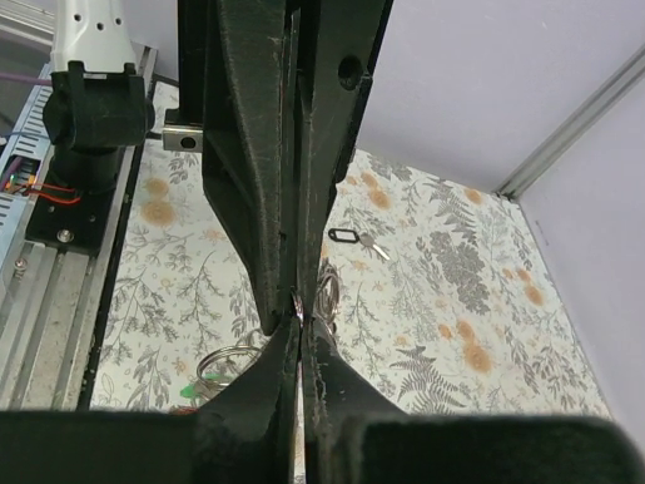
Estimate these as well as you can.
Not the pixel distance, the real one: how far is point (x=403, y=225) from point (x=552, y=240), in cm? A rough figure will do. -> 34
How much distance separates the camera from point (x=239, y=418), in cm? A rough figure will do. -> 7
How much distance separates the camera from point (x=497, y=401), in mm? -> 624
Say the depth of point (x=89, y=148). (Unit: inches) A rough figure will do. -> 19
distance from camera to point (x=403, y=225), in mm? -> 766
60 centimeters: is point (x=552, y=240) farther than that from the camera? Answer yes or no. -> yes
